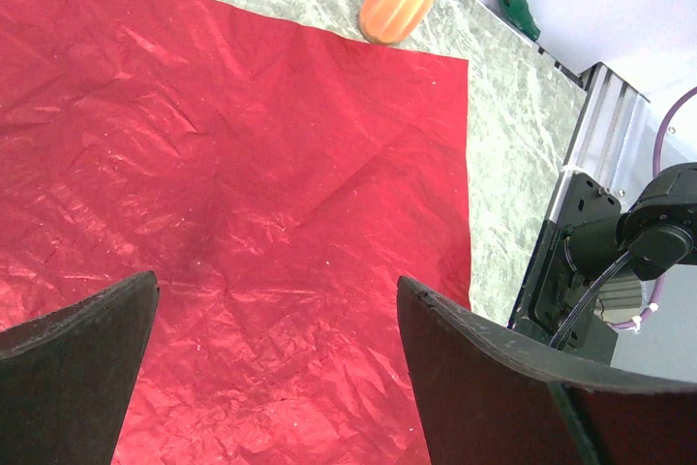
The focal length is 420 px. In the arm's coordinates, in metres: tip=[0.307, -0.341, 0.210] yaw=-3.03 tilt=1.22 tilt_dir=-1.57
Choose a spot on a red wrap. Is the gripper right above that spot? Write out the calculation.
Red wrap: at (186, 139)
Spot straight below the gripper: (211, 331)
Error right in the image ≈ -0.033 m
Error up in the image ≈ 0.157 m
Image right, in the arm's axes = (cos(yaw), sin(yaw)) = (cos(-3.03), sin(-3.03)) = (-0.994, -0.111)
Image up, in the arm's axes = (-sin(yaw), cos(yaw)) = (0.111, -0.994)
Move = error right × image right + error up × image up = -0.033 × (-0.994, -0.111) + 0.157 × (0.111, -0.994) = (0.050, -0.152) m
Target = tip + move = (0.307, -0.341) + (0.050, -0.152) = (0.357, -0.493) m
Length of the move = √(0.050² + (-0.152)²) = 0.160 m
Lined up (within 0.02 m)? 0.160 ≥ 0.02, so no
